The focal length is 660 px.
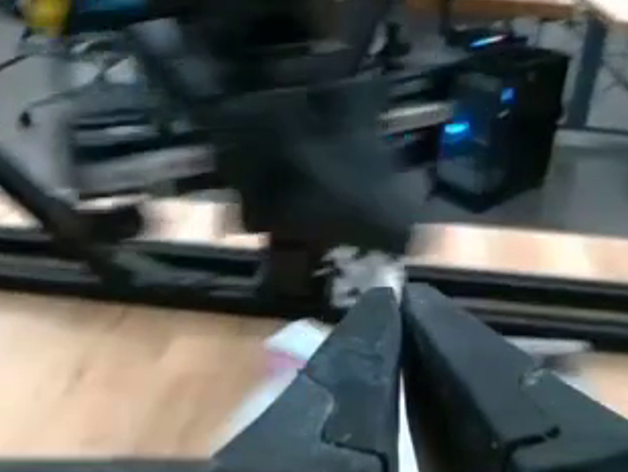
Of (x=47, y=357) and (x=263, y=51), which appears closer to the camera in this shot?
(x=263, y=51)

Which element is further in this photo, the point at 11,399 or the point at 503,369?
the point at 11,399

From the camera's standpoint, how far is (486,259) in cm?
59.5

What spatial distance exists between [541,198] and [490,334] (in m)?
2.231

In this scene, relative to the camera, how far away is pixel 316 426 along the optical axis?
0.208ft

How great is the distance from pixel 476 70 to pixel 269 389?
70.23 inches

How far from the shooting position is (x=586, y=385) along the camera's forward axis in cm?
45.7

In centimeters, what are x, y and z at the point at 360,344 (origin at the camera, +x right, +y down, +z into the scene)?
(0.6, 1.3, 8.2)

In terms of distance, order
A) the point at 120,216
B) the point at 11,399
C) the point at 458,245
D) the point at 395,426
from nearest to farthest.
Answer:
the point at 395,426, the point at 120,216, the point at 11,399, the point at 458,245

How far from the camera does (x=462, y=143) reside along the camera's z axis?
7.037 feet

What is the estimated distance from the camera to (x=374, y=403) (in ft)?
0.221

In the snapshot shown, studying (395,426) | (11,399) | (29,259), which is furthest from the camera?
(29,259)

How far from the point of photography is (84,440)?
1.327 ft

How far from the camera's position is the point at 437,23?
1.682m

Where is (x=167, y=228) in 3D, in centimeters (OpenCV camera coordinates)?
(-13.7, -0.7, 62.6)

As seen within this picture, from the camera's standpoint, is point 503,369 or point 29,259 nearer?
point 503,369

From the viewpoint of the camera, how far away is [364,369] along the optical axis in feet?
0.247

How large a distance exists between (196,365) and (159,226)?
0.661 feet

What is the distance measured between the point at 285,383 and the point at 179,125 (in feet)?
0.821

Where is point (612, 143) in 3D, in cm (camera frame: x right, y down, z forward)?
(123.0, -38.1, 264.7)

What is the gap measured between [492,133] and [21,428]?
6.054ft

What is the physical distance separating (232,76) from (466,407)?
206 millimetres

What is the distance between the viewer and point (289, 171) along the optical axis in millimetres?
240
